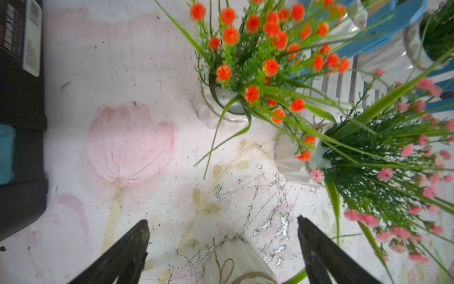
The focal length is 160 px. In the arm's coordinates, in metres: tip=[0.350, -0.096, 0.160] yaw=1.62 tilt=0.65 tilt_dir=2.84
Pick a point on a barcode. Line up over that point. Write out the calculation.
Barcode: at (35, 10)
Where the gripper would land: (199, 189)
Offset right in the image: about -0.195 m
Offset up in the image: about 0.201 m
Image right, in the arm's axes = (cos(yaw), sin(yaw)) = (cos(1.62), sin(1.62)) = (-0.049, 0.999)
Image up, in the arm's axes = (-sin(yaw), cos(yaw)) = (-0.999, -0.049)
Move = offset right * image right + offset up * image up = -0.195 * (-0.049, 0.999) + 0.201 * (-0.999, -0.049) = (-0.191, -0.205) m
New position = tip + move = (0.350, -0.096) + (-0.191, -0.205) = (0.159, -0.301) m
Length of the move = sqrt((-0.191)^2 + (-0.205)^2) = 0.280 m
Lined up before moving (within 0.02 m)? 0.280 >= 0.02, so no
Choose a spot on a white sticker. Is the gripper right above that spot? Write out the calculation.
White sticker: at (35, 34)
Where the gripper would land: (199, 189)
Offset right in the image: about -0.192 m
Offset up in the image: about 0.173 m
Image right, in the arm's axes = (cos(yaw), sin(yaw)) = (cos(1.62), sin(1.62)) = (-0.049, 0.999)
Image up, in the arm's axes = (-sin(yaw), cos(yaw)) = (-0.999, -0.049)
Move = offset right * image right + offset up * image up = -0.192 * (-0.049, 0.999) + 0.173 * (-0.999, -0.049) = (-0.163, -0.200) m
New position = tip + move = (0.350, -0.096) + (-0.163, -0.200) = (0.187, -0.296) m
Length of the move = sqrt((-0.163)^2 + (-0.200)^2) = 0.258 m
Lined up (within 0.02 m)? 0.258 >= 0.02, so no
